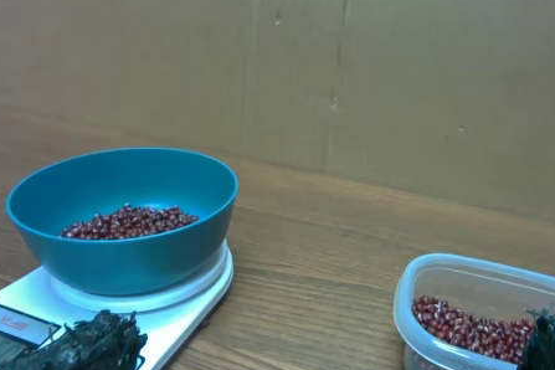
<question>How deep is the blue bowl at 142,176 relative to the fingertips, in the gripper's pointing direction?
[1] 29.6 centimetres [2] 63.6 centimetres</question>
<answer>[1]</answer>
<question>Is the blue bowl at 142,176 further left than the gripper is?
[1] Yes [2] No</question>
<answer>[1]</answer>
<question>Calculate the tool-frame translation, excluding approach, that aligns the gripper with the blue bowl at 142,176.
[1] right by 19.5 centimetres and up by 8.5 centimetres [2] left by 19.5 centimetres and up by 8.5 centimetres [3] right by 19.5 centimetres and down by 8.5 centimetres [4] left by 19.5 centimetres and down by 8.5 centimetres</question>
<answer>[4]</answer>
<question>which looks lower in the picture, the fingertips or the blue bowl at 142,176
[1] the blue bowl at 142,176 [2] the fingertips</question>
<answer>[2]</answer>
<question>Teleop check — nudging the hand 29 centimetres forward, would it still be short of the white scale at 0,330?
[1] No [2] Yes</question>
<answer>[1]</answer>
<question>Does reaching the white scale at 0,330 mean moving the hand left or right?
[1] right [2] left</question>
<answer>[2]</answer>
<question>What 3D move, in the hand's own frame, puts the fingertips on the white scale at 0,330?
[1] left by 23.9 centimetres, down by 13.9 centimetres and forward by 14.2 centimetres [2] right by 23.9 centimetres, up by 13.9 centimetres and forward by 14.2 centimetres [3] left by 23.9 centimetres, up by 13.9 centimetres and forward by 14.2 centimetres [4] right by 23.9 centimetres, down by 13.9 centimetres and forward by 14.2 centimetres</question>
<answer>[1]</answer>
